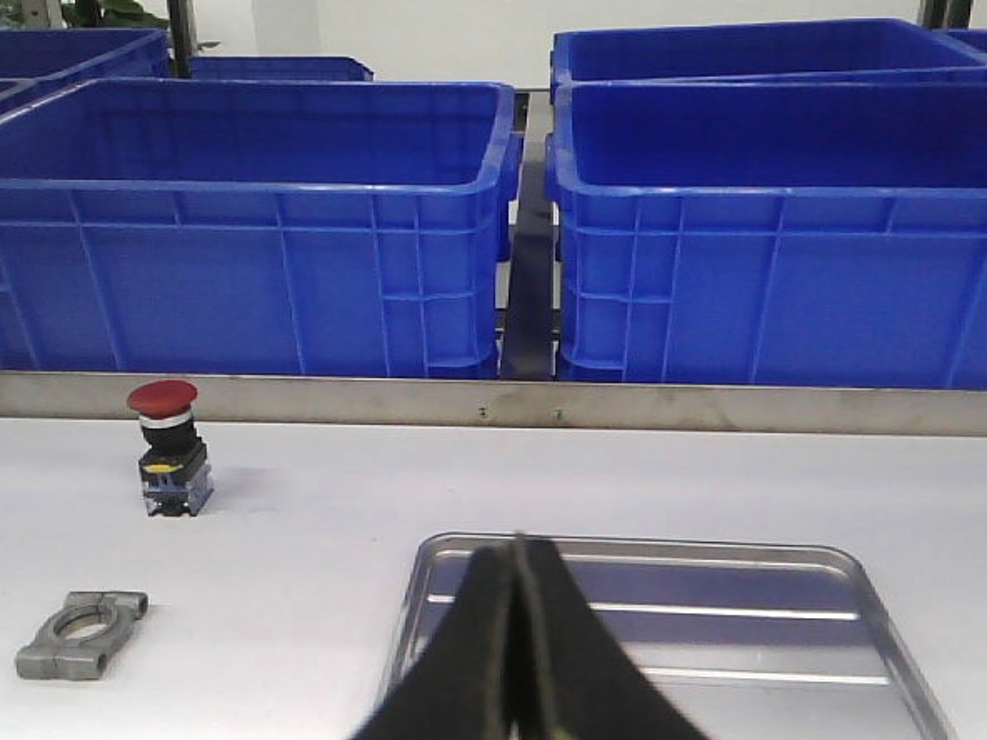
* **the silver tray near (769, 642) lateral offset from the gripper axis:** 122 mm right.
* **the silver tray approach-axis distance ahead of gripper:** 213 mm.
